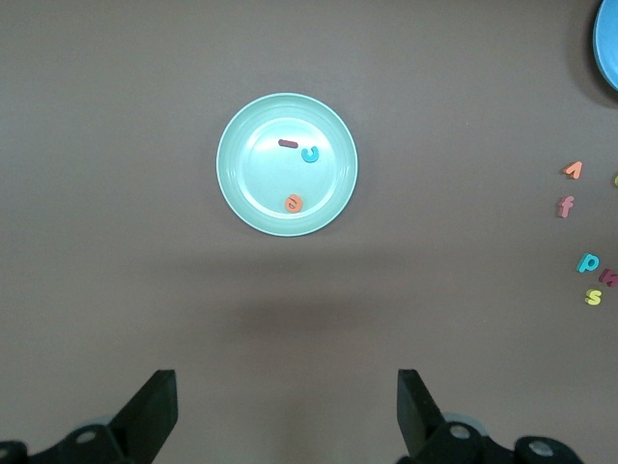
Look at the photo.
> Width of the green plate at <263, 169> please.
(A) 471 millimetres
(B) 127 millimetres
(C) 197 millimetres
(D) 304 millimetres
C
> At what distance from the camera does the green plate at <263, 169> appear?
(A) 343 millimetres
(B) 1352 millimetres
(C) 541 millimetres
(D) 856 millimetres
C
